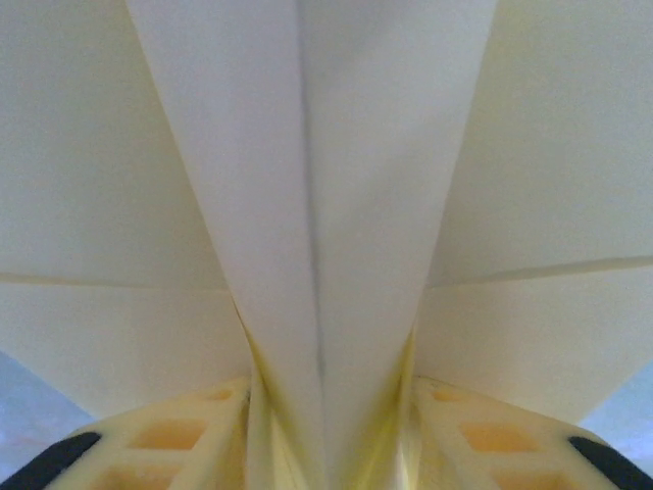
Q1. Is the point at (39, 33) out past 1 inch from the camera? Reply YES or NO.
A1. YES

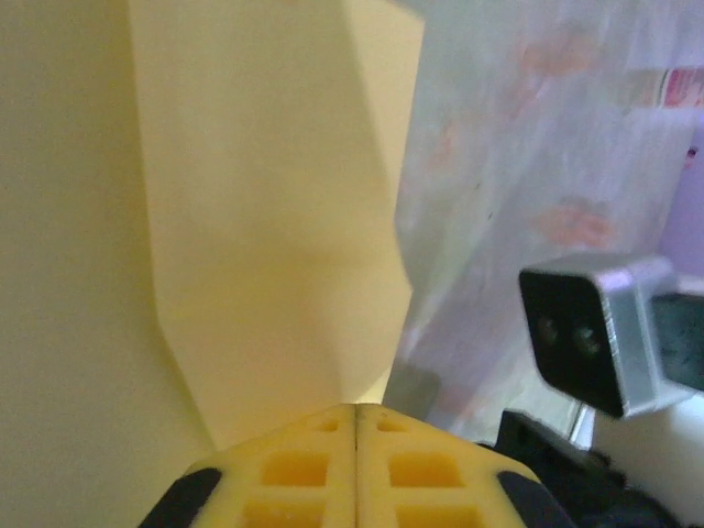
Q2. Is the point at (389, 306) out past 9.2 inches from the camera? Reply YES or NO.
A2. NO

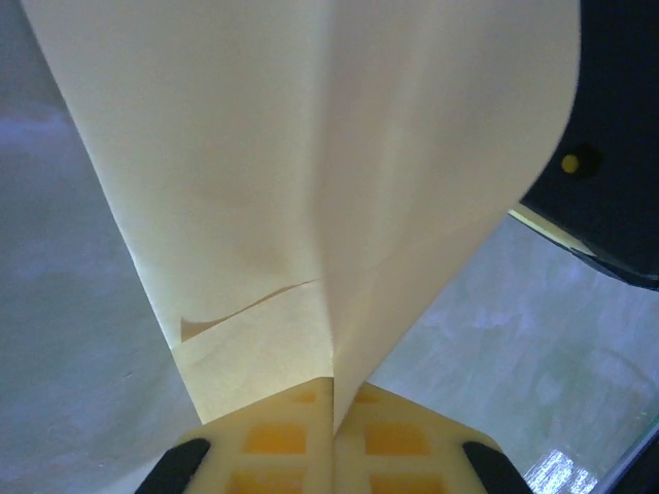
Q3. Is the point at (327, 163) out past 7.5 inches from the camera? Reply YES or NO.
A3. NO

